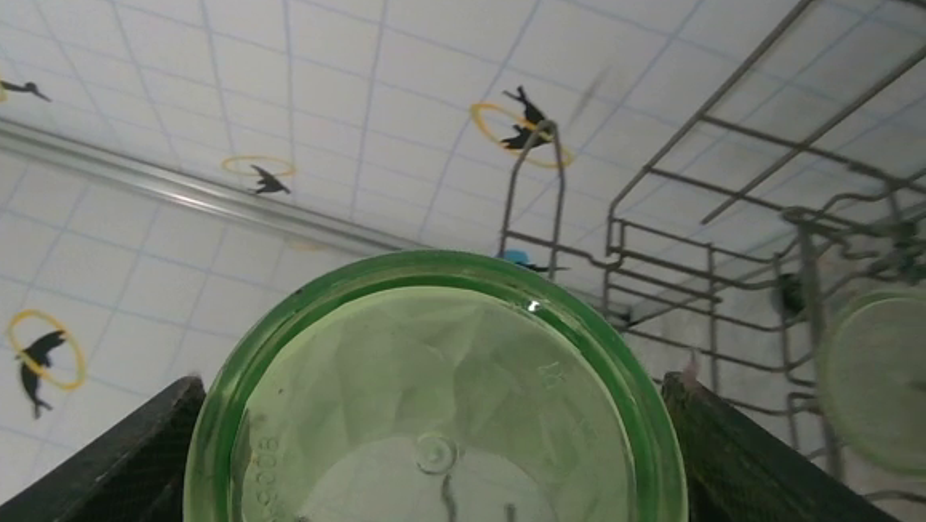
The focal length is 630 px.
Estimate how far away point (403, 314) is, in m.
0.096
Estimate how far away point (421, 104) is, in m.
0.527
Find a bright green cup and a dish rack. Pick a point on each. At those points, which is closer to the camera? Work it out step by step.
Bright green cup: at (431, 405), depth ≈ 10.0 cm
Dish rack: at (750, 313), depth ≈ 53.8 cm
Comparison: 10.0 < 53.8
Answer: bright green cup
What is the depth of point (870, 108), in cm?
39.2
